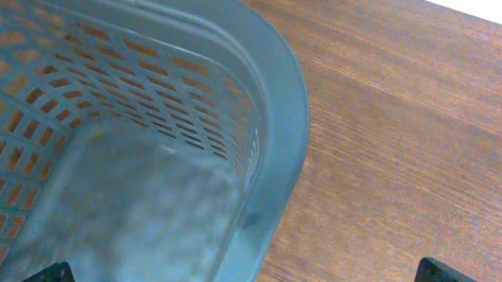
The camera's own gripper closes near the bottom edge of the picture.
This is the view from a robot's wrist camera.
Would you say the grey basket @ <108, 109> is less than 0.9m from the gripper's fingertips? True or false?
true

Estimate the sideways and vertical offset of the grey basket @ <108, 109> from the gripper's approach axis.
left by 0.163m and down by 0.055m

